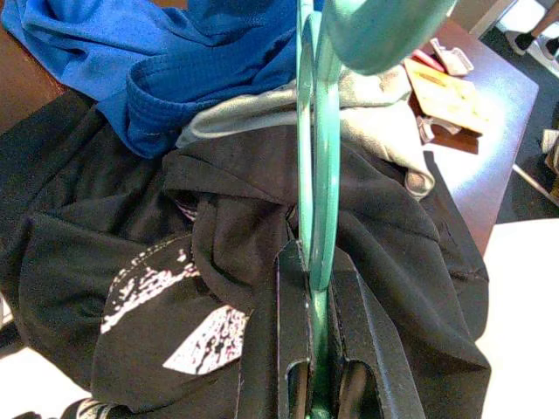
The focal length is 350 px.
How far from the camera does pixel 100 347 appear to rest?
180mm

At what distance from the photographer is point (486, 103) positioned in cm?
48.9

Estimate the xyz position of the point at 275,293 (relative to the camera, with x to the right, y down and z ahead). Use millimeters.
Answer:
(-1, 20, 79)

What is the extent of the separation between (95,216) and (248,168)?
105 millimetres

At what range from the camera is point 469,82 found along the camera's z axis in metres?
0.50

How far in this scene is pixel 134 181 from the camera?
25.1 cm

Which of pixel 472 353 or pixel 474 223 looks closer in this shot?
pixel 472 353

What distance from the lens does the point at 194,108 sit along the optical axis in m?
0.22

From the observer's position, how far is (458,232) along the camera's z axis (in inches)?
12.93

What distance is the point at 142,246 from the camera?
21.7cm

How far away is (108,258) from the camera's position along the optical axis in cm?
21.0

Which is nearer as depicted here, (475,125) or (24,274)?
(24,274)

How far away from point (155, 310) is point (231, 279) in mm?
44

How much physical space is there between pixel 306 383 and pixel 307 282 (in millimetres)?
22

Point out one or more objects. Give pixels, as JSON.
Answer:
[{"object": "teal wire", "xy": [313, 175]}]

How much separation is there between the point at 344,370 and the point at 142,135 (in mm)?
222

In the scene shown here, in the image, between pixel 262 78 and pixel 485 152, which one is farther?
pixel 485 152

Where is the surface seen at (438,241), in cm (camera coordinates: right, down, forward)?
(10.4, 2.4, 23.0)
